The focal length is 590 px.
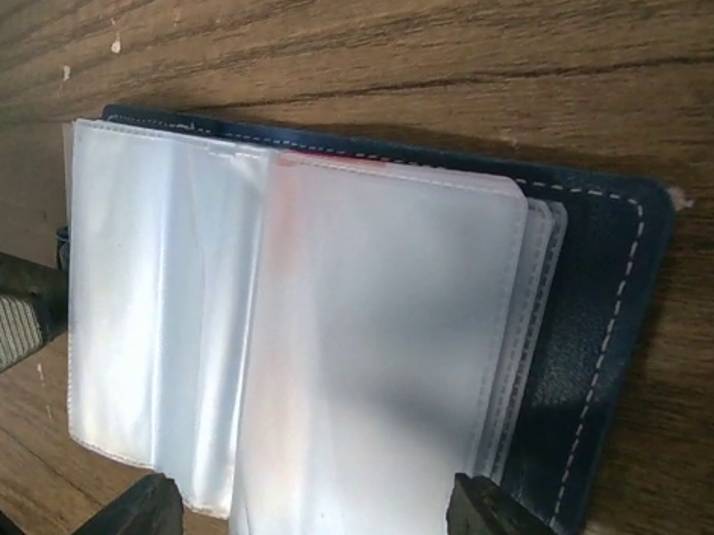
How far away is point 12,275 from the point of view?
0.570 feet

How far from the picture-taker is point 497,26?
0.107 m

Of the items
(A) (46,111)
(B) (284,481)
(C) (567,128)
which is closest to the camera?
(C) (567,128)

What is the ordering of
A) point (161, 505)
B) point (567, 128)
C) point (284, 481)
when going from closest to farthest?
point (161, 505) < point (567, 128) < point (284, 481)

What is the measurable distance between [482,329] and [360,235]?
0.093 feet

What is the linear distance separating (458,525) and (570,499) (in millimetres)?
22

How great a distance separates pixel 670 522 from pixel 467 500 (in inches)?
1.38

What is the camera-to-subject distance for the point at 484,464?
102 mm

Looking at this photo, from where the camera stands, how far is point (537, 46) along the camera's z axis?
0.103 m

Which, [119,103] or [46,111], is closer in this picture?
[119,103]

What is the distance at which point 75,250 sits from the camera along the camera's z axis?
0.163 m

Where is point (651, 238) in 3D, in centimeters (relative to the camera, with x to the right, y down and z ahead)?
(4.3, -0.4, 9.1)

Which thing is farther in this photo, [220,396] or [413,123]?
[220,396]

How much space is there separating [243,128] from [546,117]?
0.239ft

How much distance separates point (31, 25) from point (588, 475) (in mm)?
234

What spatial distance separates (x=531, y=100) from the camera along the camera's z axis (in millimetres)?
104

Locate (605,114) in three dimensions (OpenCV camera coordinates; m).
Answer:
(0.039, -0.024, 0.097)

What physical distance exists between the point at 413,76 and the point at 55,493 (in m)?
0.218

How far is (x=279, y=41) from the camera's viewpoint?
0.456 ft

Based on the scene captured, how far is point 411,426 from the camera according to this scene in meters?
0.108

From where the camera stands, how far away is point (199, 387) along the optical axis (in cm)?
14.7

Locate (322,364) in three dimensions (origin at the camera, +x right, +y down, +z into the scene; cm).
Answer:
(-0.7, 2.0, 11.9)
